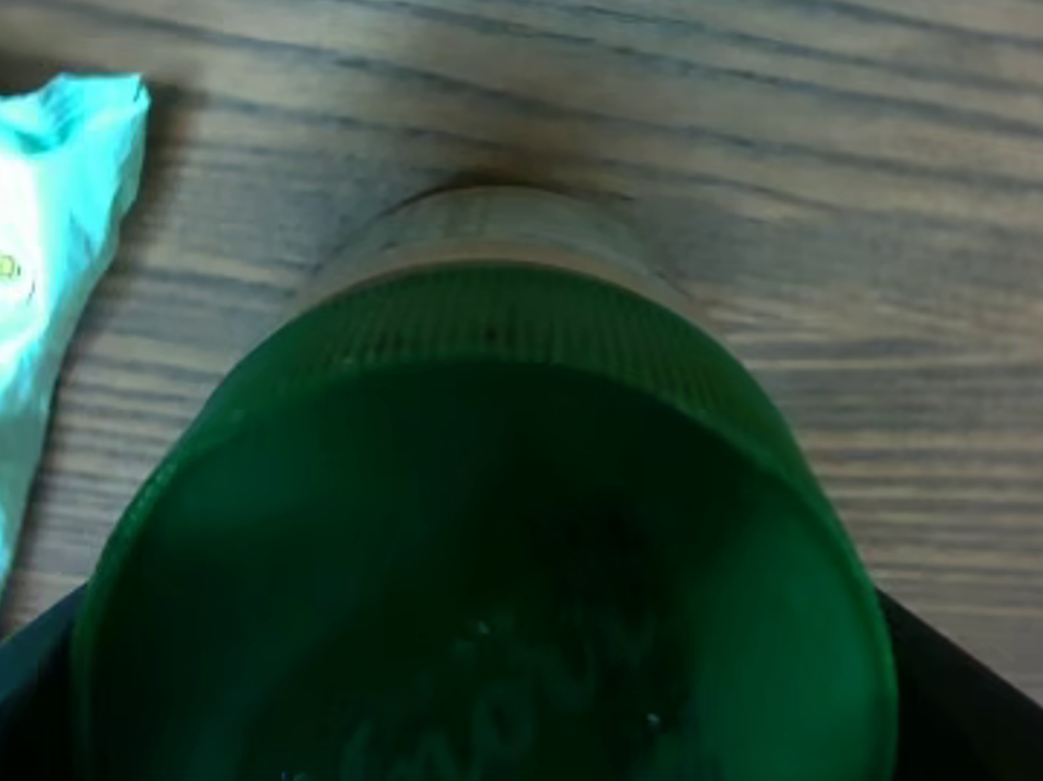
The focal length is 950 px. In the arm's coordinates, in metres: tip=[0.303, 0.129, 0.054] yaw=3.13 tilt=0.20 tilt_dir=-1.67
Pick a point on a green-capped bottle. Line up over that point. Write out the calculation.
Green-capped bottle: pixel (480, 585)
Spot straight below the gripper: (492, 622)
Offset right in the image: about -0.001 m
Offset up in the image: about 0.015 m
Image right, in the arm's axes = (cos(yaw), sin(yaw)) = (cos(3.13), sin(3.13)) = (-1.000, 0.012)
Image up, in the arm's axes = (-sin(yaw), cos(yaw)) = (-0.012, -1.000)
Move = offset right * image right + offset up * image up = -0.001 * (-1.000, 0.012) + 0.015 * (-0.012, -1.000) = (0.001, -0.015) m
New position = tip + move = (0.303, 0.129) + (0.001, -0.015) = (0.304, 0.114) m
Length of the move = sqrt(0.001^2 + (-0.015)^2) = 0.015 m
Lined up to begin with (within 0.02 m)? 0.015 < 0.02, so yes
